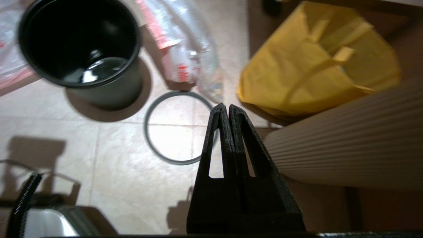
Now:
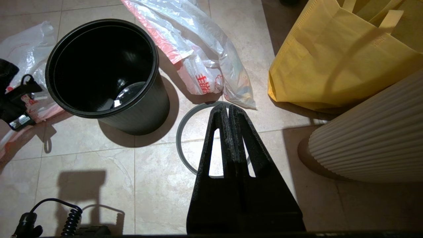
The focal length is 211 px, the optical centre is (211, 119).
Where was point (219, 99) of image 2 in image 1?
[192, 90]
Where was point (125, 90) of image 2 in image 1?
[99, 62]
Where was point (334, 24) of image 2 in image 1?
[301, 48]
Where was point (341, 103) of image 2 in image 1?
[295, 113]
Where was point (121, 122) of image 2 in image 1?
[93, 95]
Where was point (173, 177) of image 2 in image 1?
[135, 156]
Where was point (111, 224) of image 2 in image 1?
[64, 194]
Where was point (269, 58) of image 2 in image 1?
[244, 60]
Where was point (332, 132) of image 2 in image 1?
[283, 137]
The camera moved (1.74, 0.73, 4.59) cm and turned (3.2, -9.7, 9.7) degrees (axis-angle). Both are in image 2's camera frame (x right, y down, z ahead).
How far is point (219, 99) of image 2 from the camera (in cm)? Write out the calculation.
Same point in image 1: (192, 90)
Lens distortion: small
Corrected for the turn = (192, 90) rotated by (-3.2, 9.7, -9.7) degrees = (224, 103)
Disparity in x = 224 − 219 = 5 px, too small to triangulate
Estimated depth ≈ 72.2 cm
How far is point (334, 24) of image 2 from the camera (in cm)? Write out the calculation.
Same point in image 1: (301, 48)
Lens distortion: small
Corrected for the turn = (301, 48) rotated by (-3.2, 9.7, -9.7) degrees = (331, 37)
Disparity in y = 37 − 24 = 13 px
Pixels from centre = 37 − 119 = -82 px
Depth = (focal length × move down − pixels from centre × move ahead) / disparity = (211 × 0.73 − (-82) × 4.59) / 13 = (154.03 − (-376.38)) / 13 = 530.41 / 13 = 40.8 cm
